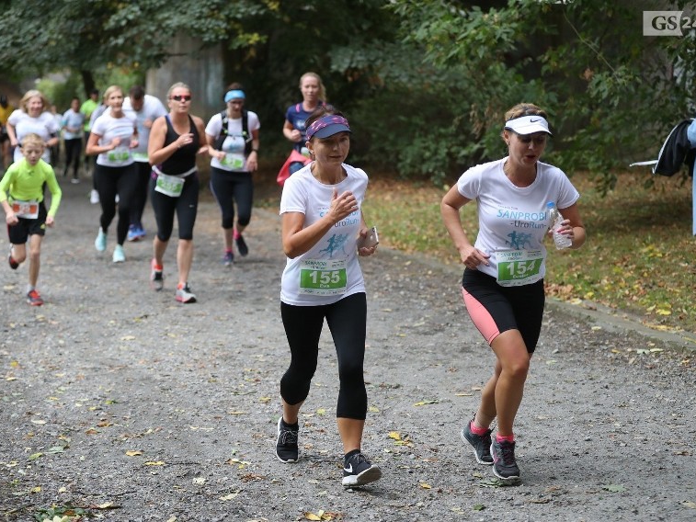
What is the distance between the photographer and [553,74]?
27050mm

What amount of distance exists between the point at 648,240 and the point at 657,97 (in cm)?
196

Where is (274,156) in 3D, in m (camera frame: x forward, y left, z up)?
(42.22, 1.60, 2.27)

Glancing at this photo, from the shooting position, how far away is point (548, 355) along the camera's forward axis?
14433 millimetres

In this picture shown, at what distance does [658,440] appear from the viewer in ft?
34.4

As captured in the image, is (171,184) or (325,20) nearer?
(171,184)

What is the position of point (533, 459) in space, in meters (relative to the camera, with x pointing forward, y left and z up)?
(10.06, -0.96, -1.03)

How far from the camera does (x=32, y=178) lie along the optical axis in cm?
1805

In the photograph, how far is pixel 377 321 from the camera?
1702 centimetres

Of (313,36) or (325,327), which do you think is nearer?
(325,327)

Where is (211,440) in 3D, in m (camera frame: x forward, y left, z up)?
(10.97, 0.77, -1.02)

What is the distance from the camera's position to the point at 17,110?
28.1 metres

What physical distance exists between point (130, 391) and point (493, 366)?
267 cm

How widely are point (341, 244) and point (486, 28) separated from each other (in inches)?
474

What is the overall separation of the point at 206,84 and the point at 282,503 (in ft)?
138

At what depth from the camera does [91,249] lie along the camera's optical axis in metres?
25.3

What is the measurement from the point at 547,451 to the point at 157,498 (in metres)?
2.20

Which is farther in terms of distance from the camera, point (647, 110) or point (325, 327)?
point (647, 110)

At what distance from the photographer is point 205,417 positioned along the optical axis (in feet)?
38.8

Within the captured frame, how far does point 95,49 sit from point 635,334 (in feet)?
74.1

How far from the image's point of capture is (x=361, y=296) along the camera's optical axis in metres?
9.71

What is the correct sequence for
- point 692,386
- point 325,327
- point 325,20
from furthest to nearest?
point 325,20 > point 325,327 > point 692,386

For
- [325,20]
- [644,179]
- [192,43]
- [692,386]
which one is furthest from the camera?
[192,43]
